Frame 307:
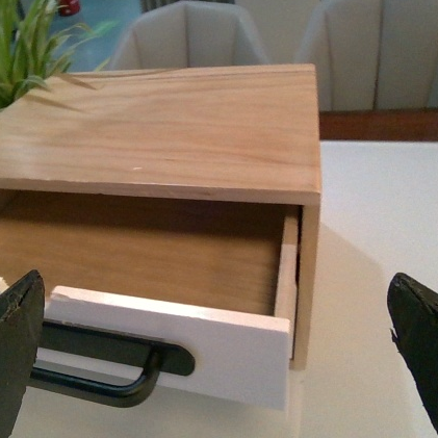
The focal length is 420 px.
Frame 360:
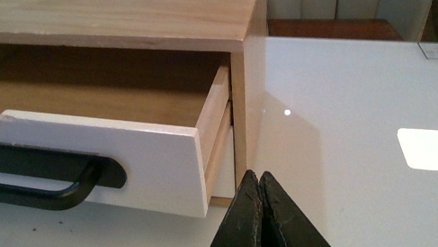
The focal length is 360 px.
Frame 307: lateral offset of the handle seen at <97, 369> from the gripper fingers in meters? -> 0.060 metres left.
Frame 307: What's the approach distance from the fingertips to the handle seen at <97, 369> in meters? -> 0.094 metres.
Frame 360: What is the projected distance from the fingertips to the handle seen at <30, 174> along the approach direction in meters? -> 0.118 metres.
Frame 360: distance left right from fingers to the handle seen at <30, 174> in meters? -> 0.149 metres left.
